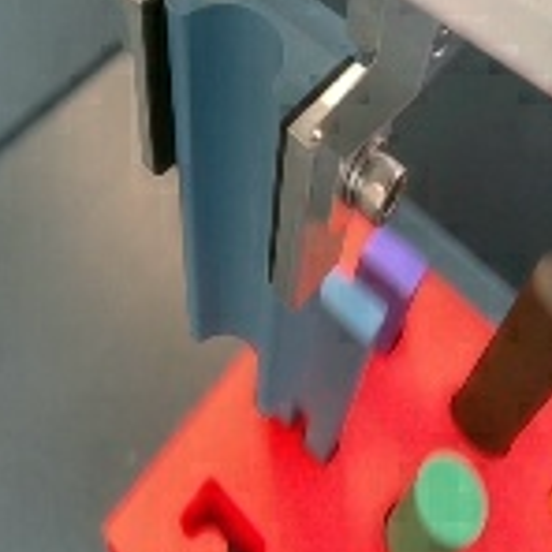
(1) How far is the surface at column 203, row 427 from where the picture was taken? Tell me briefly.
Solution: 12.8 inches or so.
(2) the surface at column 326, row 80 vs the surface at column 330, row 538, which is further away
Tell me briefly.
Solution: The surface at column 330, row 538 is the farther one.
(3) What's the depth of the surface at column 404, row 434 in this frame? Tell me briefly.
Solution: About 13.3 inches from the camera.
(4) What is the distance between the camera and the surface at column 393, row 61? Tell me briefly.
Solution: 4.2 inches or so.
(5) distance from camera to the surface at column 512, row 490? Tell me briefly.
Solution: 13.0 inches, roughly.
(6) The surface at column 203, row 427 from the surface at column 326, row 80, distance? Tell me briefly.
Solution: Around 9.1 inches, point to point.
